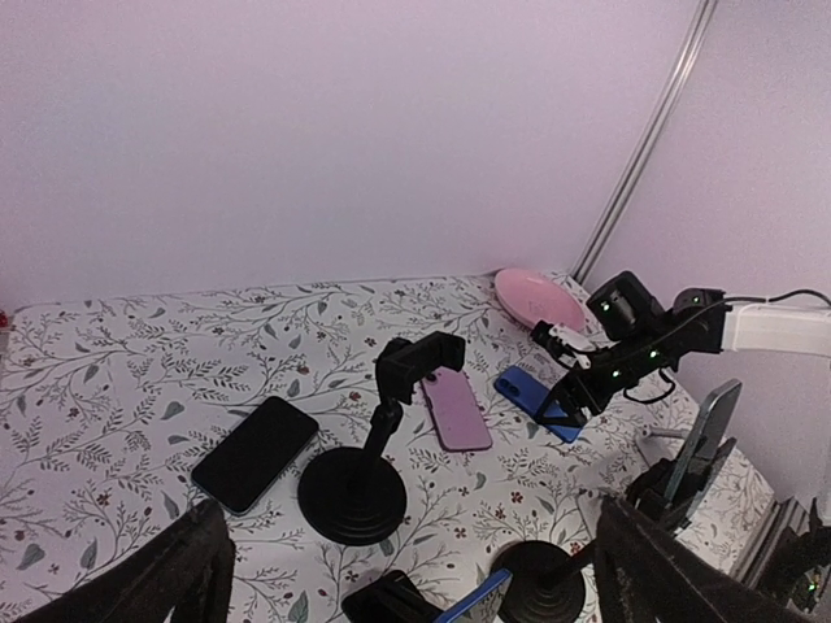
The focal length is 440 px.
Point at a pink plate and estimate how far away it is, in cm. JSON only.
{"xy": [529, 295], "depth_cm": 87.1}
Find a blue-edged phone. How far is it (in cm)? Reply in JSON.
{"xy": [514, 383], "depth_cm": 63.7}
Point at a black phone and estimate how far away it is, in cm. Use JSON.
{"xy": [243, 466], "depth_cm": 40.3}
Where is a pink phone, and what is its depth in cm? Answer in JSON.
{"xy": [448, 392], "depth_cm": 58.5}
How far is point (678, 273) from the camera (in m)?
0.831
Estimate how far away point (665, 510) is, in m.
0.252
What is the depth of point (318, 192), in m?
0.595
